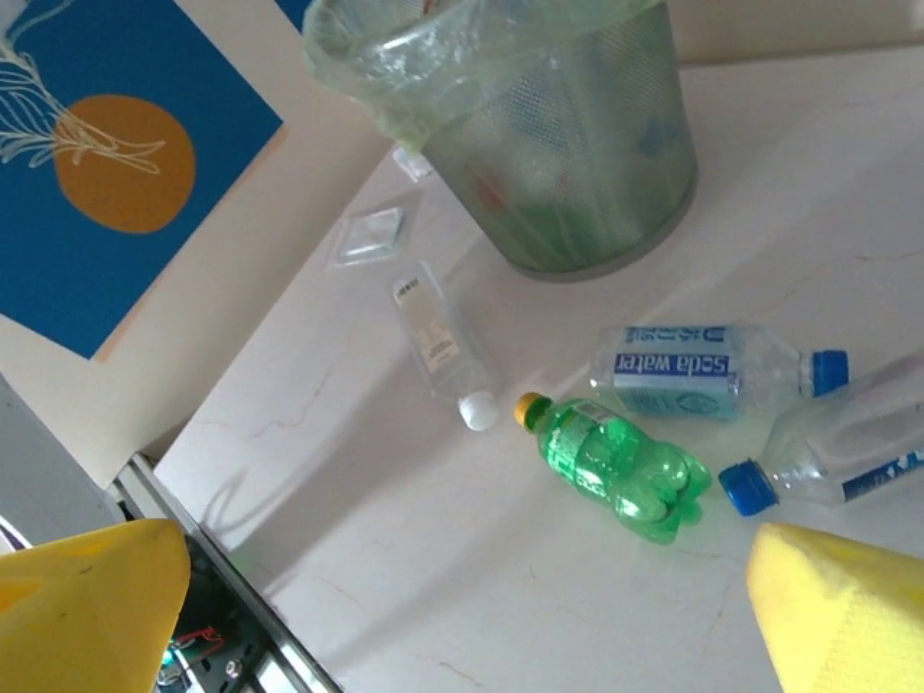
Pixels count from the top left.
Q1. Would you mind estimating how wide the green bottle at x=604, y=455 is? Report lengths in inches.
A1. My estimate is 2.2 inches.

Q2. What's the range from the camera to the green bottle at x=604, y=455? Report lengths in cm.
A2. That's 37.4 centimetres.

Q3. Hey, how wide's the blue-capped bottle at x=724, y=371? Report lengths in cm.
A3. That'd be about 6.2 centimetres.

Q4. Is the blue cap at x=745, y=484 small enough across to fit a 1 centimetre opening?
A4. no

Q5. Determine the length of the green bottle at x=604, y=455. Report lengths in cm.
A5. Maybe 15.7 centimetres.

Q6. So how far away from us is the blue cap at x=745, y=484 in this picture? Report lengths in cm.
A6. I'd estimate 33.8 centimetres.

